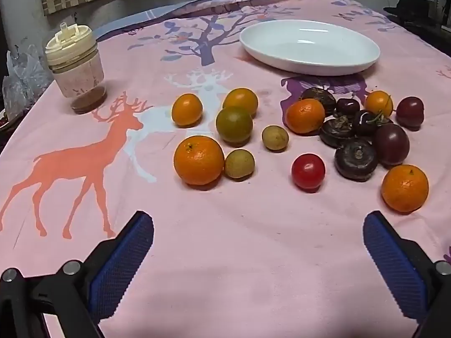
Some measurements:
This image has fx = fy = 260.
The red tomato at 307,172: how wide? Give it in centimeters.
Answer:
3.1 centimeters
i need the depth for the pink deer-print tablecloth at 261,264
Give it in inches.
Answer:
6.5 inches
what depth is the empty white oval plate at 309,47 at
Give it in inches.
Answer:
18.3 inches
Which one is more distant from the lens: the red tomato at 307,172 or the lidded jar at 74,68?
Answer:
the lidded jar
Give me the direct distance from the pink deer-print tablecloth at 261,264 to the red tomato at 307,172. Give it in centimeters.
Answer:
8.6 centimeters
